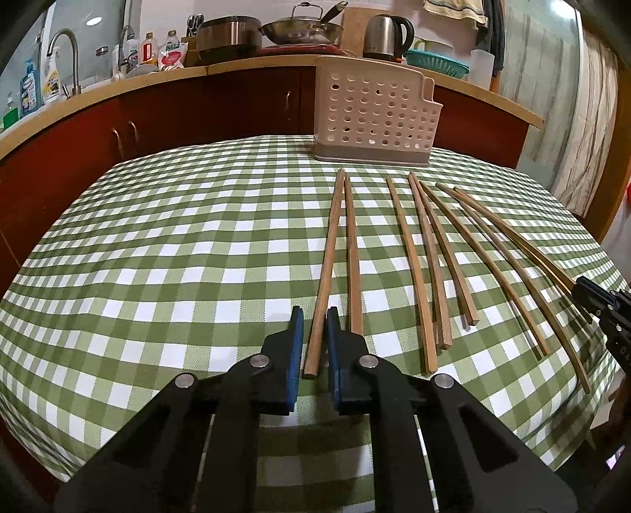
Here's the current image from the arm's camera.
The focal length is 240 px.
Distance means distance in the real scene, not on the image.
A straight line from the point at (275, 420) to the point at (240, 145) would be 39.5 cm long.
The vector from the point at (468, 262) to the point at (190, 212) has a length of 25.2 cm.
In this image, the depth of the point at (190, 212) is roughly 20.8 cm.
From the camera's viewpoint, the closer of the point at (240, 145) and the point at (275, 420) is the point at (275, 420).
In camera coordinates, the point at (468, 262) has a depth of 17.3 cm.
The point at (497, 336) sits 12.2 cm from the camera.
